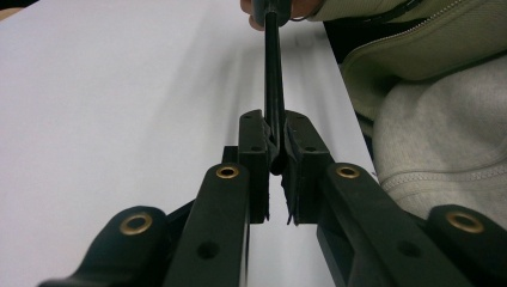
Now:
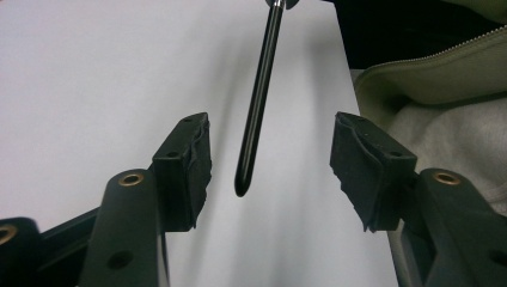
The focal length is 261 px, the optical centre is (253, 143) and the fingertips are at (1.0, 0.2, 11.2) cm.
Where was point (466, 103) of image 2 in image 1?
[454, 71]
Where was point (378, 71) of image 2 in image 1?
[362, 52]
